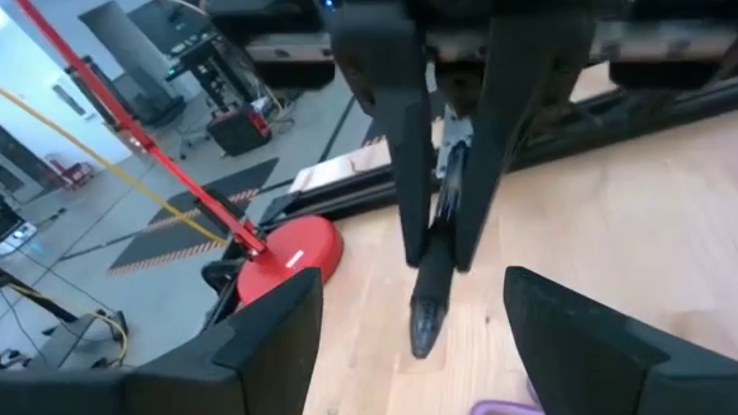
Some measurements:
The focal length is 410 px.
Find the depth of the surface at x=638, y=411. Round it. Write numbers in words.
Six centimetres.
Checking: how far is the surface at x=512, y=106 from my camera right now? Round it. Write numbers in words.
Twelve centimetres.
Distance from the surface at x=610, y=283 to the surface at x=499, y=66? Round it. Write numbers in words.
Twenty-five centimetres.
How far is the surface at x=93, y=304 located from the surface at x=111, y=238? Round it. Write numbers in words.
One hundred eleven centimetres.
